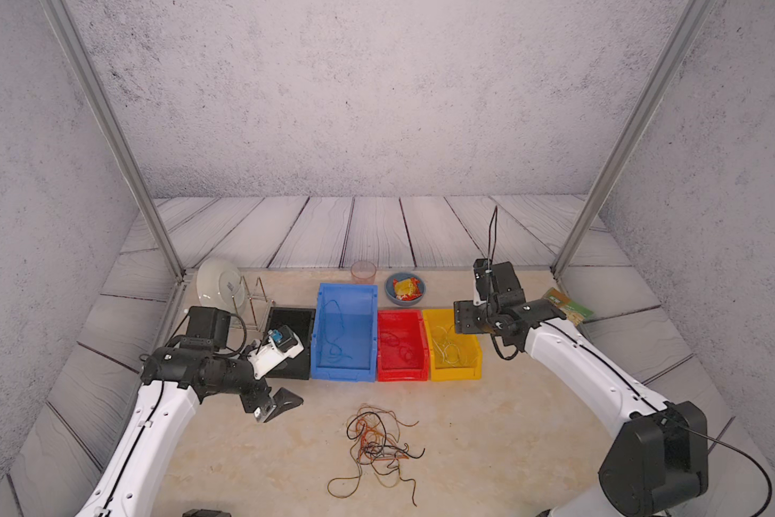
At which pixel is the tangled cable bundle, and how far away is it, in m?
(373, 431), 0.882 m
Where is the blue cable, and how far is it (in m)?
(341, 317), 1.109 m
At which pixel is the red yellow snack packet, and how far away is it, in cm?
(407, 289), 113.3 cm
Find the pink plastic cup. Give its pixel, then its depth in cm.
(365, 273), 115.3 cm
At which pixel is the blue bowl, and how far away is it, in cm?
(399, 276), 116.2 cm
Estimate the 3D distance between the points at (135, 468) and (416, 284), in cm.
86.8
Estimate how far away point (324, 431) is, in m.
0.908
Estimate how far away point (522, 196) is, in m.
1.082
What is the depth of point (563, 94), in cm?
88.7
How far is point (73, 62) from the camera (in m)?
0.802
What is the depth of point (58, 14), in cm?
74.5
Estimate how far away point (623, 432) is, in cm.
44.1
